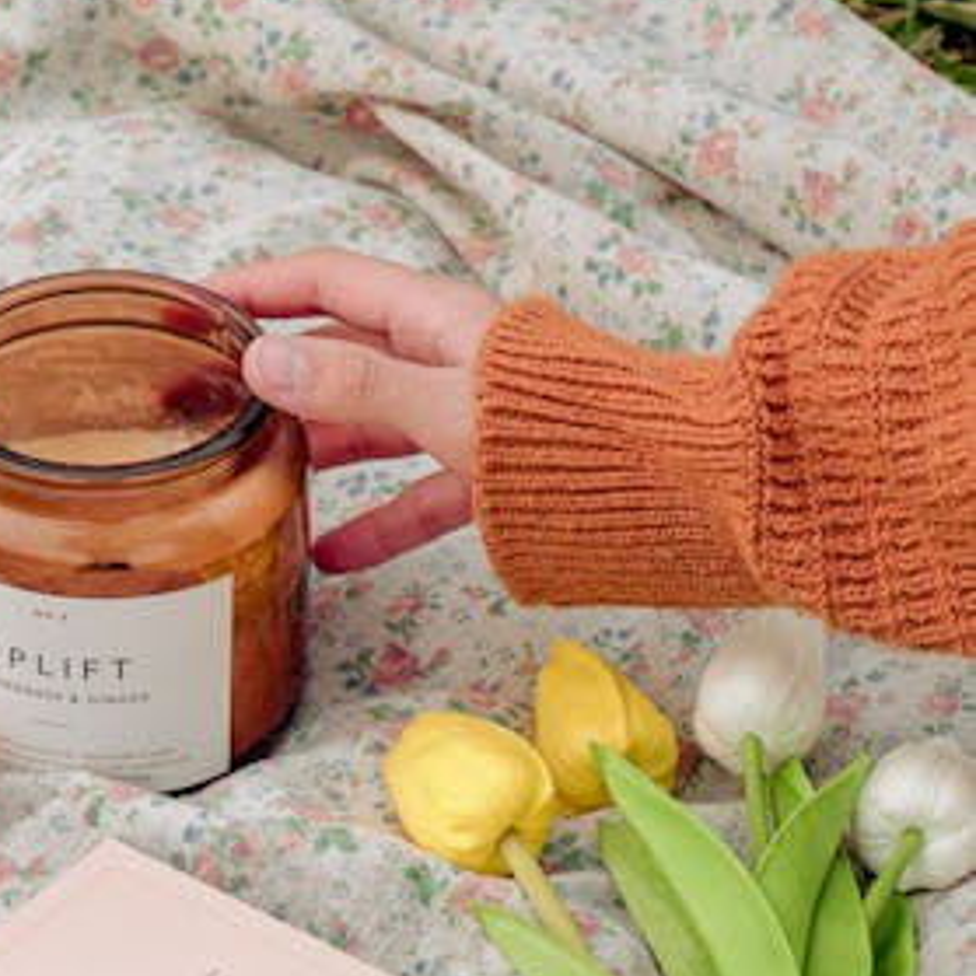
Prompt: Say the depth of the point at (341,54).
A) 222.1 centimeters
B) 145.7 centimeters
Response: B

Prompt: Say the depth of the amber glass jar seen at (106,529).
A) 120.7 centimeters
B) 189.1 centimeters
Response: A

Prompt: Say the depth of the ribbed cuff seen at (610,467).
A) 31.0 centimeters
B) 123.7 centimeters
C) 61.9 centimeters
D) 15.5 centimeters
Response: B

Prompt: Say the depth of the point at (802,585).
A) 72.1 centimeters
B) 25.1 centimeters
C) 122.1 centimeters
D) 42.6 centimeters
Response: C

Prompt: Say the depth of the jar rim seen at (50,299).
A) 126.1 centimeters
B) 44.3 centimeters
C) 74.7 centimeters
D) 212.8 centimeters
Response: A

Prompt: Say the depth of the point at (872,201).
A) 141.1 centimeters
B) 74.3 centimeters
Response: A

